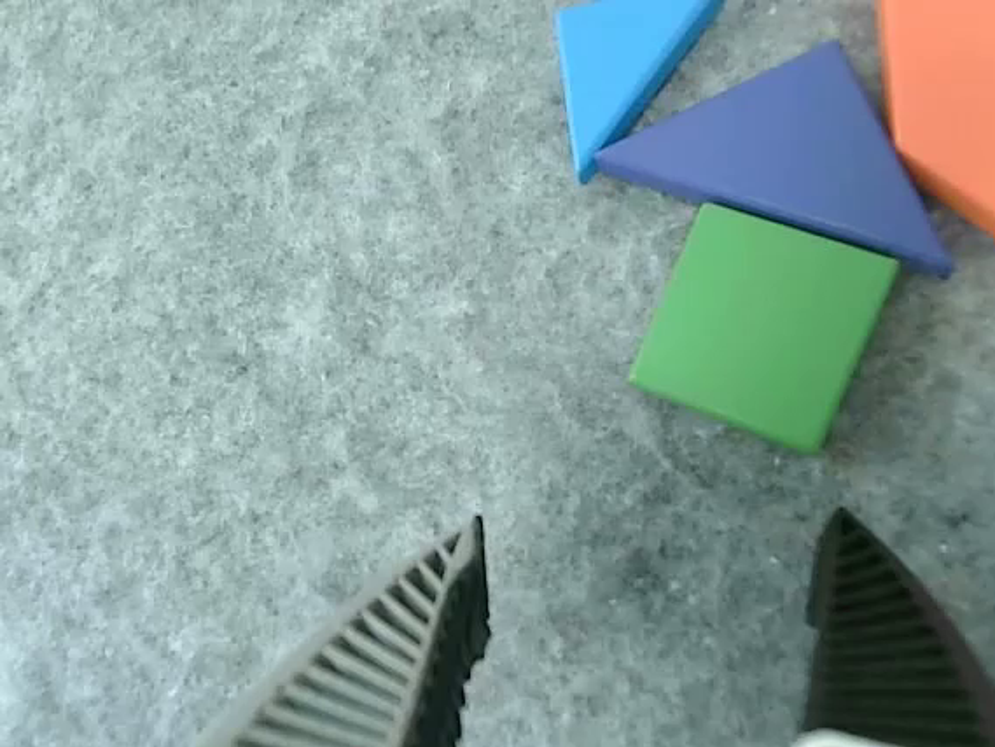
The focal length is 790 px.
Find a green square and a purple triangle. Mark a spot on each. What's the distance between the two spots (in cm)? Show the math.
Green square: pixel (765, 322), depth ≈ 12.2 cm
Purple triangle: pixel (787, 147), depth ≈ 12.5 cm
Gap in the image plane ≈ 2.8 cm
Depth gap = 12.5 - 12.2 = 0.3 cm
Straight-line distance = √(gap in the image plane² + depth gap²) = √(2.8² + 0.3²) = 2.8 cm
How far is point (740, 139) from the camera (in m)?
0.127
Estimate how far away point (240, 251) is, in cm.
16.4
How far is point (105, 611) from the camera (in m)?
0.158
